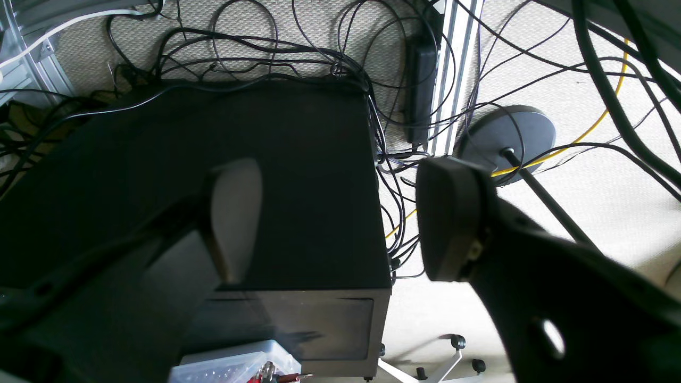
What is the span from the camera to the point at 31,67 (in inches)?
21.70

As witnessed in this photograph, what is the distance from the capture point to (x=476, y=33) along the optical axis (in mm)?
556

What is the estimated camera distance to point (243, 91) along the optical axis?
560 millimetres

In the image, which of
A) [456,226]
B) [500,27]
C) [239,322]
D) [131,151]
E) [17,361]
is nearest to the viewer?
[17,361]

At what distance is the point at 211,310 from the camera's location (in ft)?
0.868

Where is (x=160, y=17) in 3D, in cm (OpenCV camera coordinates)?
(-35.4, -33.8, 54.4)

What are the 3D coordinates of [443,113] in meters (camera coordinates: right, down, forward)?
(0.210, -0.176, 0.624)

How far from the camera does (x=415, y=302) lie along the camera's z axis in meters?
1.120

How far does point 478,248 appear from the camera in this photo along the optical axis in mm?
80

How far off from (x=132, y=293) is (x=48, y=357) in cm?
1.7

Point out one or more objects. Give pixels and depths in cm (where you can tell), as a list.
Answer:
- black box-shaped computer case (312, 177): 35.1 cm
- clear plastic box (233, 365)

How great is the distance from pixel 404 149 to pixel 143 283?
668 mm

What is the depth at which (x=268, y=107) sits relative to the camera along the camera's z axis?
0.499 metres

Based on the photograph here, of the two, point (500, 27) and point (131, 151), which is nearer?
point (131, 151)

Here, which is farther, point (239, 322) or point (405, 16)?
point (405, 16)

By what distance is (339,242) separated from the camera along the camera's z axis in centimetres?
27.6

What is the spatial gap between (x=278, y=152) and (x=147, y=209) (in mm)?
165

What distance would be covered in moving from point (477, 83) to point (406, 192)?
0.298 meters
